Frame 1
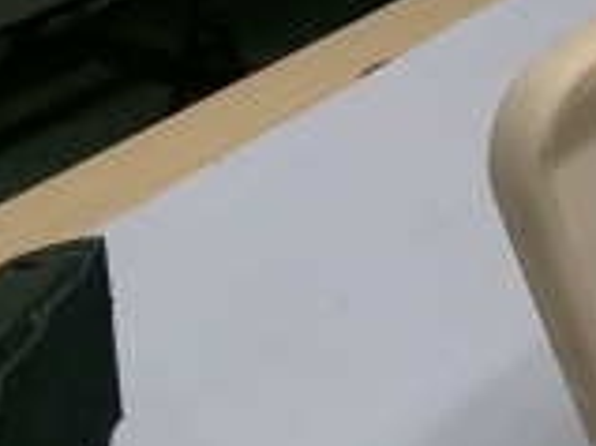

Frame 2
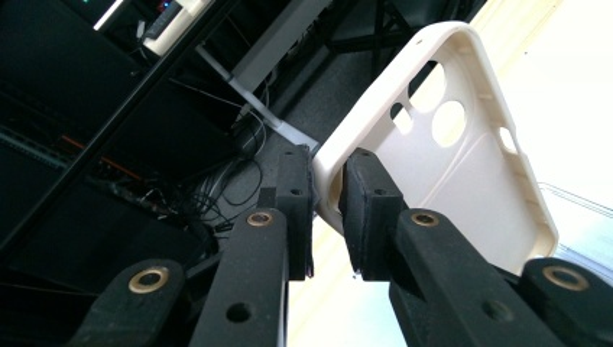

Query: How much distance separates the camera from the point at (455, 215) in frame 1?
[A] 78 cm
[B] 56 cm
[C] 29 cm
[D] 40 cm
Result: [D]
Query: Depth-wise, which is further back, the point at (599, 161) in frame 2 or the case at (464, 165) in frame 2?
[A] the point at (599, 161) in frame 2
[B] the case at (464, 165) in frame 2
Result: [A]
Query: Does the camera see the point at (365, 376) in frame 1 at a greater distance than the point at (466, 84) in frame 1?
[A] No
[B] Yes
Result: [A]
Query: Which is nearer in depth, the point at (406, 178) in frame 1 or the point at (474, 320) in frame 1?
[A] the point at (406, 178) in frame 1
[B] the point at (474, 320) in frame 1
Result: [B]
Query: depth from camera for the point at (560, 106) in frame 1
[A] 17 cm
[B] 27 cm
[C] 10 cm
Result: [C]
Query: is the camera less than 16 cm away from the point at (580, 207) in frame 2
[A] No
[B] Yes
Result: [A]
